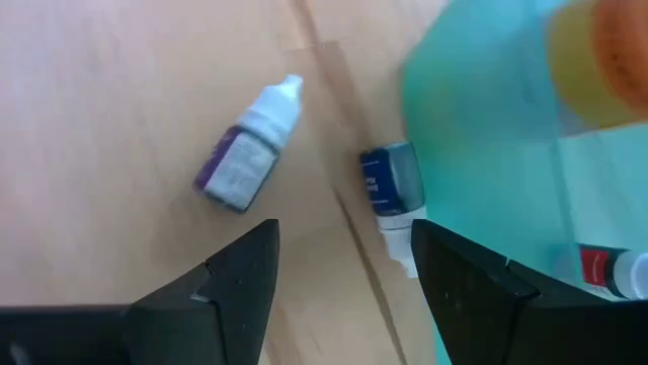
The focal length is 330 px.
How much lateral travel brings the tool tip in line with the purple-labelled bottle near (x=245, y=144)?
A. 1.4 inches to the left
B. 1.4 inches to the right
A.
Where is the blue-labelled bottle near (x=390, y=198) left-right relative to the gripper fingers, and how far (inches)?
0.5 inches to the right
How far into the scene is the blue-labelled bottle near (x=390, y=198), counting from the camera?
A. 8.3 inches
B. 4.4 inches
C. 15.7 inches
B.
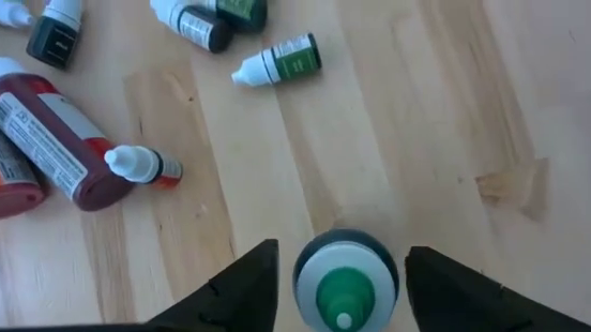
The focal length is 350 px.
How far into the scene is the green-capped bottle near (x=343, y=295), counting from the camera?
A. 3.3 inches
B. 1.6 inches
A.
